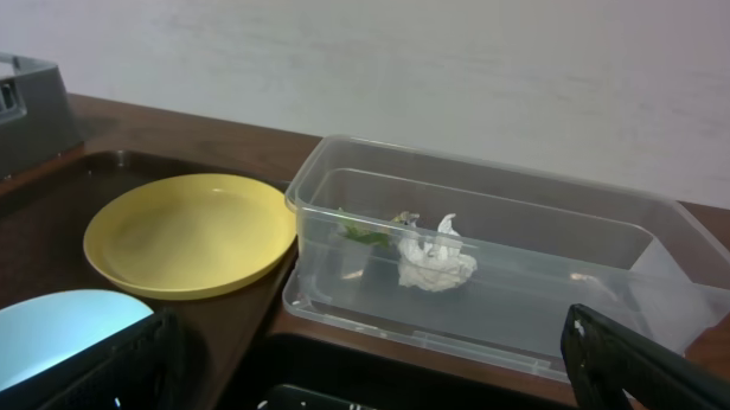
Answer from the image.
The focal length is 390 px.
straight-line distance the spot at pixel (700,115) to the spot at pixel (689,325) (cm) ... 40.4
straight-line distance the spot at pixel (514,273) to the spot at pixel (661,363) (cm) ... 20.5
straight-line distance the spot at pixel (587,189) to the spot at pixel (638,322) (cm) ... 12.8
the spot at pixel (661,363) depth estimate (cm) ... 6.4
